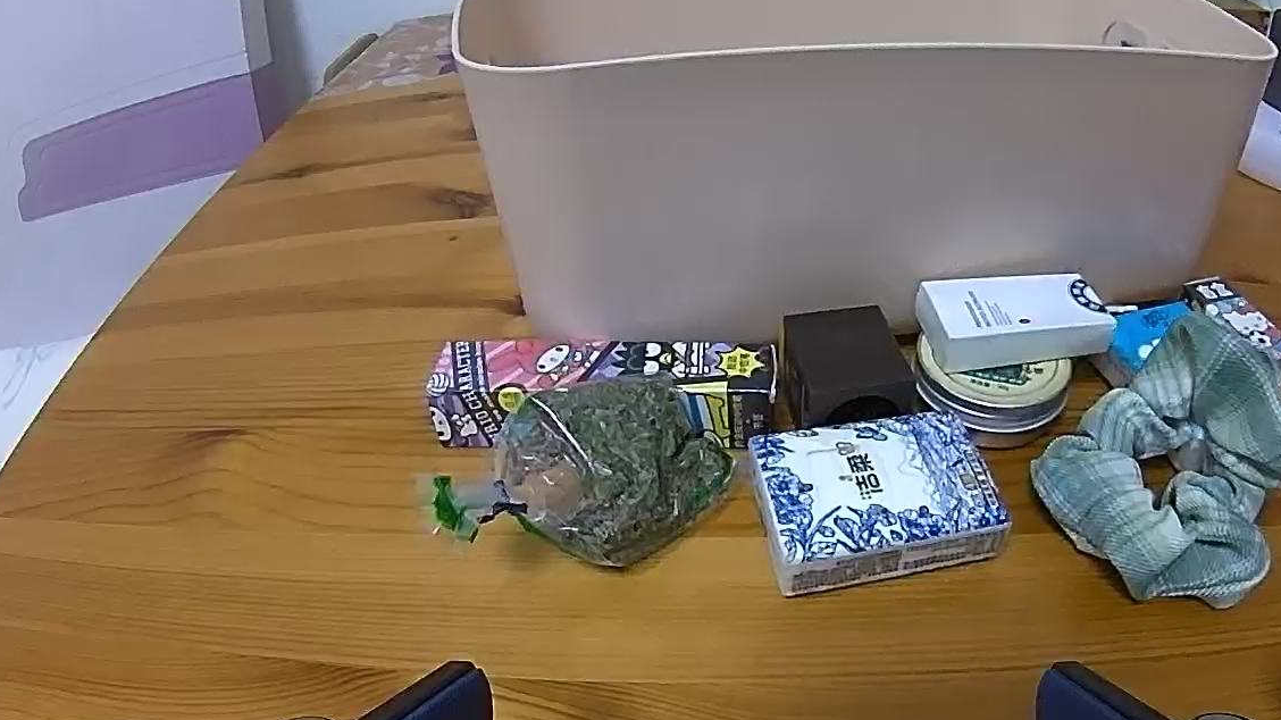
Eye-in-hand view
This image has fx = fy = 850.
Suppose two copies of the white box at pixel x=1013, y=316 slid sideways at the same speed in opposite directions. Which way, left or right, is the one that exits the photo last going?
Left.
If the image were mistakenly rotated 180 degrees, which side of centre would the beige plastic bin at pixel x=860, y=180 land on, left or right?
Left.
